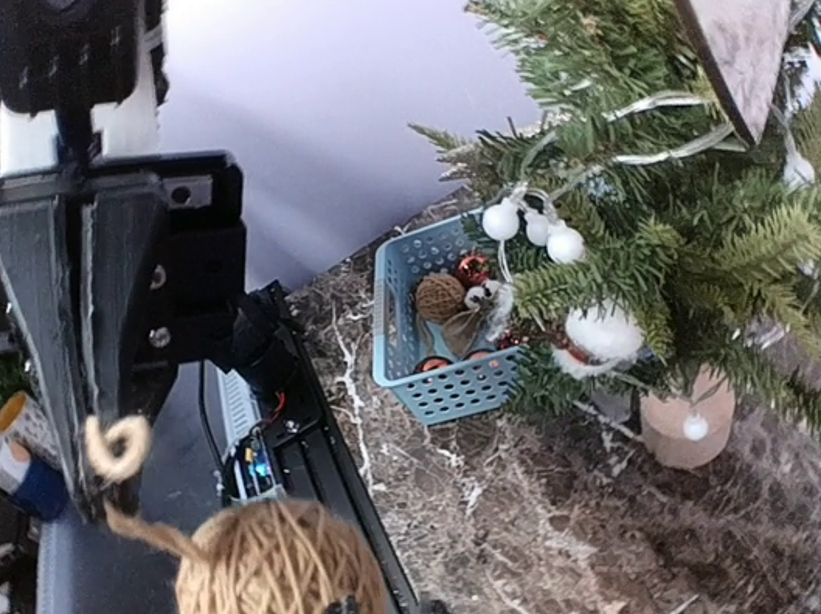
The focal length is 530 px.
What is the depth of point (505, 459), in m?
0.45
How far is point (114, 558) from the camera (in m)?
0.56
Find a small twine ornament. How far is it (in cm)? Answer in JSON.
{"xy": [266, 565], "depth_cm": 10.2}
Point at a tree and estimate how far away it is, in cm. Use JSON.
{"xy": [714, 247], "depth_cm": 17.3}
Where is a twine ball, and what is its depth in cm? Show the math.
Pixel: (438, 293)
Opposite edges: (439, 273), (439, 323)
Span in pixels = 323 - 273 = 50 px
Real span ≈ 5.2 cm
Distance = focal length * real span / span in pixels = 530 * 5.2 / 50 = 55.1 cm
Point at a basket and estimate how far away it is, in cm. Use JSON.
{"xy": [472, 386], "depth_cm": 45.7}
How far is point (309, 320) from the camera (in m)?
0.70
